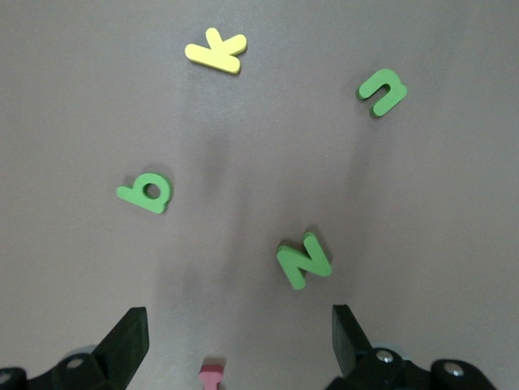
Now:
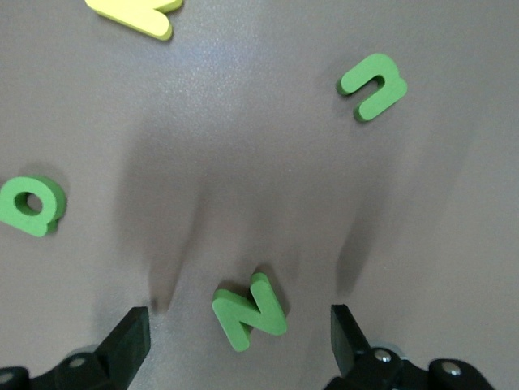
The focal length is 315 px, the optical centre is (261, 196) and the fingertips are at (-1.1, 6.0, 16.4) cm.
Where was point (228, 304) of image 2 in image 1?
[288, 255]
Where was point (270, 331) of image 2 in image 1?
[319, 273]
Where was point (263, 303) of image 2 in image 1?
[313, 253]
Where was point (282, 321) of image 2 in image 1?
[328, 266]
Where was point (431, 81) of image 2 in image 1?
[425, 84]
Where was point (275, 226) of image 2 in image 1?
[318, 197]
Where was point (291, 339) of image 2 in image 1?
[335, 279]
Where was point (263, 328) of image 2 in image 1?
[314, 272]
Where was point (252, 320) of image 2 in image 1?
[306, 266]
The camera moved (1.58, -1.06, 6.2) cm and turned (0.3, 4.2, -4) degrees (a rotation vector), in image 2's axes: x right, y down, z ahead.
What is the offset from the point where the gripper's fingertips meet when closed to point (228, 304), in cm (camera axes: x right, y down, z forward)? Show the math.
In image 1: (288, 255)
Lens distortion: small
With the camera's turn undone = (288, 255) rotated by (-0.3, -4.2, 4) degrees = (261, 257)
Disparity in y = 257 - 304 = -47 px
Pixels from centre = 257 - 196 = 61 px
Depth = (focal length * move down - pixels from centre * move ahead) / disparity = (315 * (-1.06) - 61 * 6.2) / (-47) = (-333.9 - 378.2) / (-47) = -712.1 / (-47) = 15.2 cm
Right of the camera = (x - centre x) * depth / focal length = (228 - 261) * 15.2 / 315 = -1.6 cm
Down from the camera = (y - centre y) * depth / focal length = (304 - 196) * 15.2 / 315 = 5.2 cm
From the fingertips = (right, down, depth) - fingertips = (-1.6, 5.2, 15.2) - (-1.1, 6.0, 16.4) = (-0.5, -0.8, -1.2) cm
Between the fingers? yes
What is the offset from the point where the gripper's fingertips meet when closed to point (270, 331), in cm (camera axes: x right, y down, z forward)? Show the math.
In image 1: (319, 273)
Lens distortion: small
With the camera's turn undone = (319, 273) rotated by (-0.3, -4.2, 4) degrees = (290, 277)
Disparity in y = 277 - 331 = -54 px
Pixels from centre = 277 - 196 = 81 px
Depth = (focal length * move down - pixels from centre * move ahead) / disparity = (315 * (-1.06) - 81 * 6.2) / (-54) = (-333.9 - 502.2) / (-54) = -836.1 / (-54) = 15.5 cm
Right of the camera = (x - centre x) * depth / focal length = (270 - 261) * 15.5 / 315 = 0.4 cm
Down from the camera = (y - centre y) * depth / focal length = (331 - 196) * 15.5 / 315 = 6.6 cm
From the fingertips = (right, down, depth) - fingertips = (0.4, 6.6, 15.5) - (-1.1, 6.0, 16.4) = (1.5, 0.6, -0.9) cm
Between the fingers? yes
